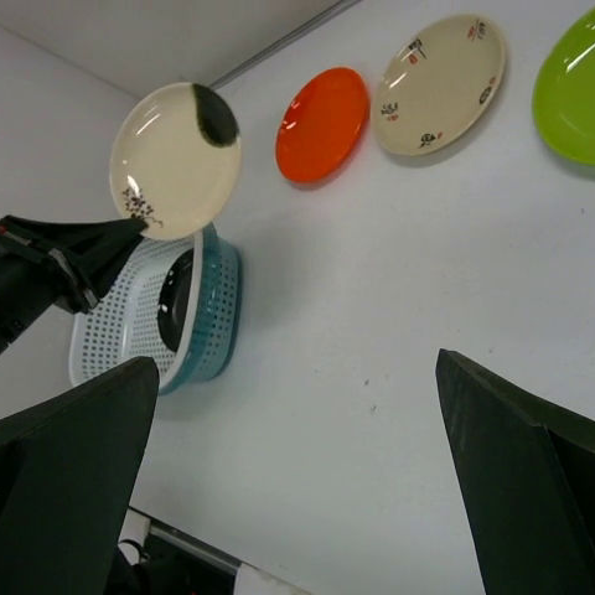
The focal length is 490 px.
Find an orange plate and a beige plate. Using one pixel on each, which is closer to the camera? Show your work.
Orange plate: at (324, 123), depth ≈ 60.2 cm
Beige plate: at (436, 87), depth ≈ 49.6 cm
Depths: 49.6 < 60.2
Closer: beige plate
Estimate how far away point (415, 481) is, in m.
0.414
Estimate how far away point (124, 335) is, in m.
0.836
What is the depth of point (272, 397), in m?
0.561
